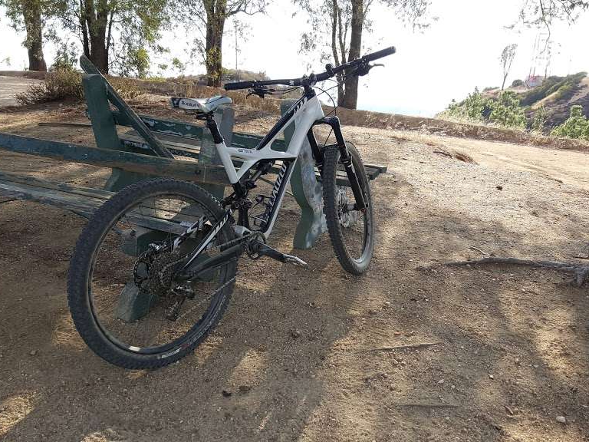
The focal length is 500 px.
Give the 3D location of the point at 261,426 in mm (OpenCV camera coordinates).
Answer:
(-130, 830, 2032)

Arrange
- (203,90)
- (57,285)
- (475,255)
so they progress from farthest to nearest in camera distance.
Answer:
(203,90), (475,255), (57,285)

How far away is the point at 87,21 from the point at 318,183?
13237 mm

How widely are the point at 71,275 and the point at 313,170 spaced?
1.81m

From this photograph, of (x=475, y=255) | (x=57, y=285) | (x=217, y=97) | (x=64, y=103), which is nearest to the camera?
(x=217, y=97)

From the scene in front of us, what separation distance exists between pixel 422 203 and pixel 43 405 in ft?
12.6

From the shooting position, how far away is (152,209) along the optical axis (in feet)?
8.25

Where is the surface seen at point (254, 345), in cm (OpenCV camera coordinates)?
(-20, 64, 257)

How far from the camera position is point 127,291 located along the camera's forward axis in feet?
8.60

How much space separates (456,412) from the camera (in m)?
2.12

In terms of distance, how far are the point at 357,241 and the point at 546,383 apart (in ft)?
6.21

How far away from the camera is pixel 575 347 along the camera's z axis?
102 inches

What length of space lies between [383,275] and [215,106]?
1.68 m

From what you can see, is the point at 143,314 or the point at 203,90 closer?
the point at 143,314

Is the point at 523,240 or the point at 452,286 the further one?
the point at 523,240

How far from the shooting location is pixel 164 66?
15.4 meters

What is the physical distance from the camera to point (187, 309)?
2.85 meters

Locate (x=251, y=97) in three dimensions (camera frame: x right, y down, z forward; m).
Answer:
(-0.92, -2.72, 11.01)

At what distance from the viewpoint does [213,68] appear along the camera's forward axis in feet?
50.3

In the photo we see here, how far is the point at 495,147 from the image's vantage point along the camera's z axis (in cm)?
1109

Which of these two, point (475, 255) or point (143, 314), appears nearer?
point (143, 314)

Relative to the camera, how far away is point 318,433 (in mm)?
2000

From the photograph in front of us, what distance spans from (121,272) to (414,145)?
19.2ft
